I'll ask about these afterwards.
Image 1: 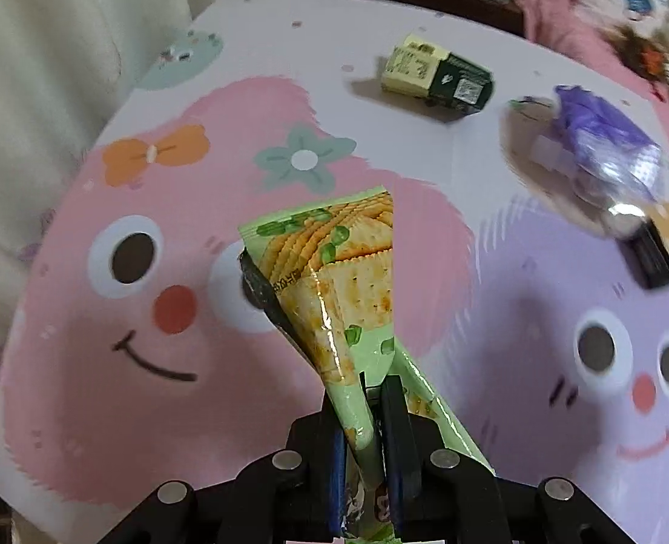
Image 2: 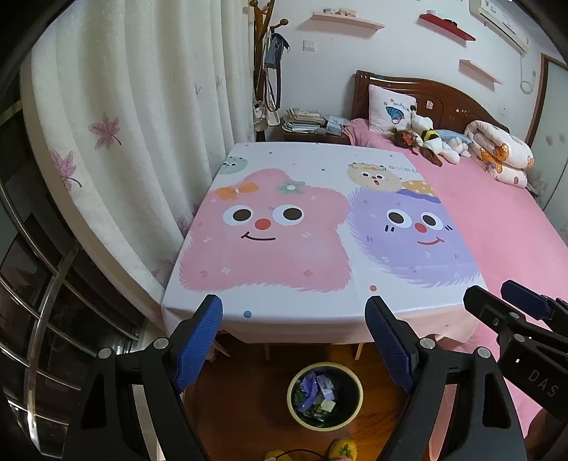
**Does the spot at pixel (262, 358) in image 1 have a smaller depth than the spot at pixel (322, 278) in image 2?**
Yes

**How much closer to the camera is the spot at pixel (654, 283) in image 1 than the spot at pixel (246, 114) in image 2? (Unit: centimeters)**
77

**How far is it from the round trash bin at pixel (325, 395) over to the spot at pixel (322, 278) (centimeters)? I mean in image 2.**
52

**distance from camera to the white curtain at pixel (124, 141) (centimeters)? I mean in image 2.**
25

